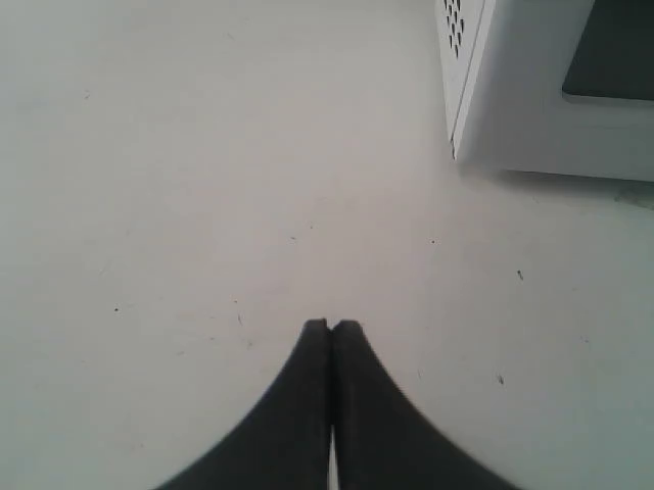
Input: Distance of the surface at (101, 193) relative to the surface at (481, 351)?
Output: ~277 mm
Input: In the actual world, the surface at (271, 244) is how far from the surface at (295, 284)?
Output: ~37 mm
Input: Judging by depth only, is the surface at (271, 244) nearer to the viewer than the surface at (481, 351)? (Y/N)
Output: N
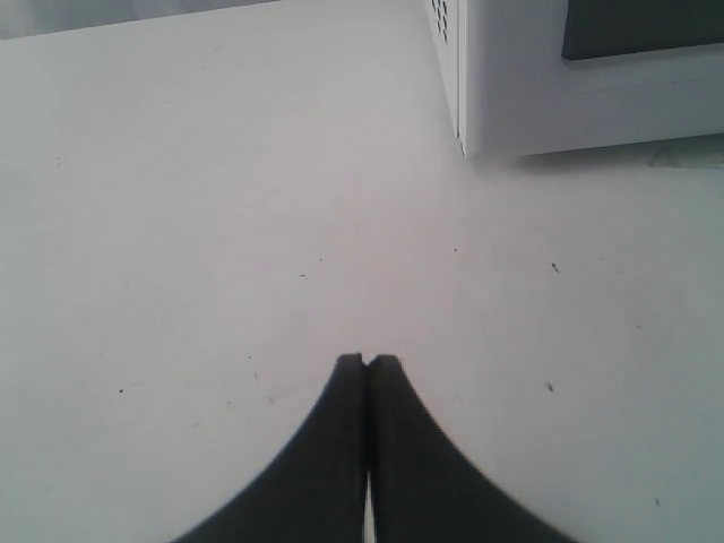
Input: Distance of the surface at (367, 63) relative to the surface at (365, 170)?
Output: ~164 mm
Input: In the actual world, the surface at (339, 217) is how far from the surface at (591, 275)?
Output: ~154 mm
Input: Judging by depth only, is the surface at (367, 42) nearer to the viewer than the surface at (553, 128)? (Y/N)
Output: N
